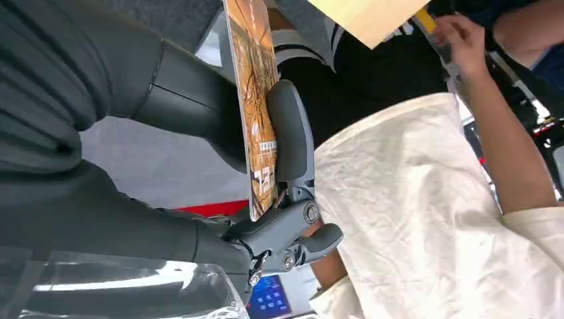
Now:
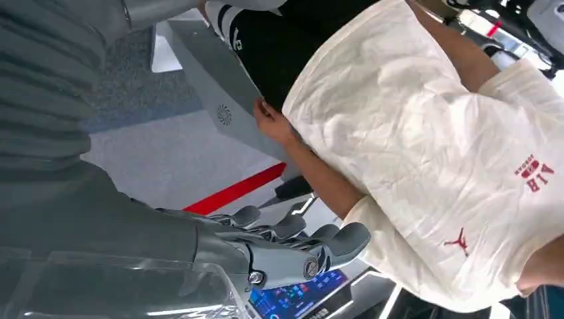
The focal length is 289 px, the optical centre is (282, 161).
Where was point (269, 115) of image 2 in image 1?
hidden
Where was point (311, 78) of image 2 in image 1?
[338, 151]
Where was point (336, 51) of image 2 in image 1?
[370, 138]
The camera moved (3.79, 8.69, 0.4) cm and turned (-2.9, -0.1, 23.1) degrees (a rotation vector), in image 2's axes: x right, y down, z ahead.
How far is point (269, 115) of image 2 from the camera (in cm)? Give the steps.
Same point in image 1: hidden, so can't triangulate
Estimated depth ~ 84.4 cm
